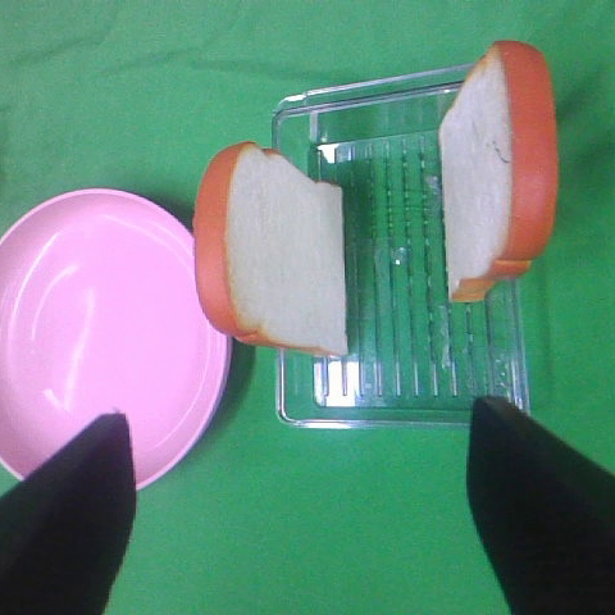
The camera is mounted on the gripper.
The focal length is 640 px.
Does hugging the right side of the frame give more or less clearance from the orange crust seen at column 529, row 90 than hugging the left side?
less
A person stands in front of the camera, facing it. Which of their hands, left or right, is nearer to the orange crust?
left
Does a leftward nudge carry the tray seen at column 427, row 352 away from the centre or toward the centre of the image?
toward the centre
